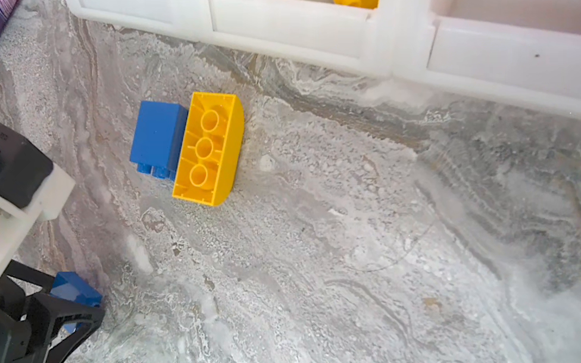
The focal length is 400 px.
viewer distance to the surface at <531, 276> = 20.6 centimetres.
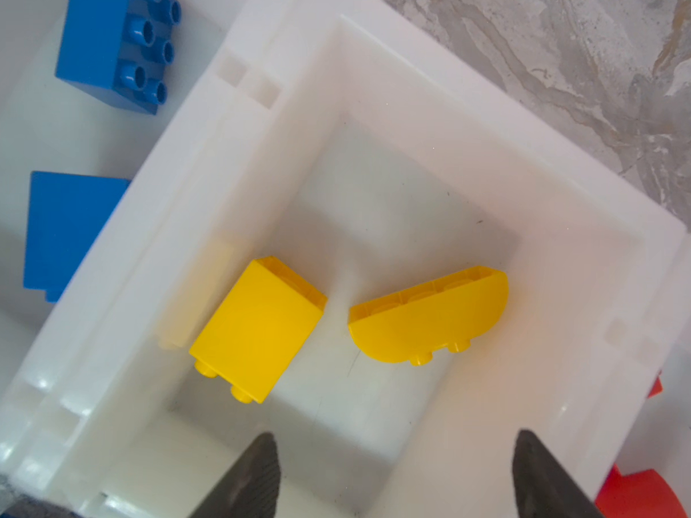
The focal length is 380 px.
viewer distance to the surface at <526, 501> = 8.4 centimetres.
